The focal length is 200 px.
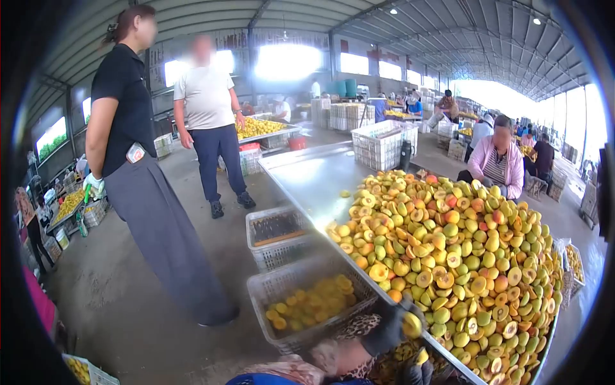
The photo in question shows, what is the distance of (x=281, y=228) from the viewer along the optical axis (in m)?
1.177

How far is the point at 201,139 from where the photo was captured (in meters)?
1.416

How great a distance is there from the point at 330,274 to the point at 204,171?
1.349 m

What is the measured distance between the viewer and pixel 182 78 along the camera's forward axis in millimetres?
1099

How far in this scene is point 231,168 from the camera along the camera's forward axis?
1666 millimetres

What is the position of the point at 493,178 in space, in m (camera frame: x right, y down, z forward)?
(1.433, -0.122, 1.061)

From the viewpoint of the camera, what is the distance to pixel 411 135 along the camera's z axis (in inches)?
60.10

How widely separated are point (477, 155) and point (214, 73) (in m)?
2.259

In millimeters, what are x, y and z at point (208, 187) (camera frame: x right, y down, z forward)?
(-1006, -57, 1691)

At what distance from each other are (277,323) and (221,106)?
5.227ft

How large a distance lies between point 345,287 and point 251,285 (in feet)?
1.677

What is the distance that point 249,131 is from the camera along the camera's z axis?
3191 millimetres

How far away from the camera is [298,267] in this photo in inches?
37.41

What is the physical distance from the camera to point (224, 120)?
1.446 meters

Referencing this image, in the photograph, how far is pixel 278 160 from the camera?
1.910 meters

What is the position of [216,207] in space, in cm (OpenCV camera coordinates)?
(-95.9, 13.4, 178.2)
